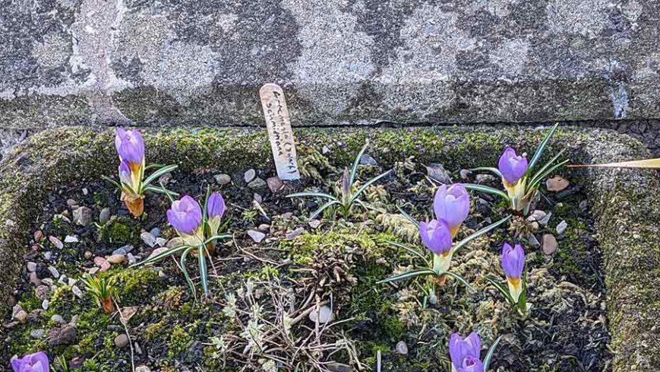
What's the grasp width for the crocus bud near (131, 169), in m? Best guess: 0.020 m.
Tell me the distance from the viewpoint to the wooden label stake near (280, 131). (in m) 1.110 m, roughly.
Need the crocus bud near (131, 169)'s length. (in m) Estimated 0.071 m.
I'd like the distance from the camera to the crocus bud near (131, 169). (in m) Maybe 1.096 m.
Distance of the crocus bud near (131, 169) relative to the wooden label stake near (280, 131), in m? Best guess: 0.127 m.
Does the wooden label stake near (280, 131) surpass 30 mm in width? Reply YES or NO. NO.
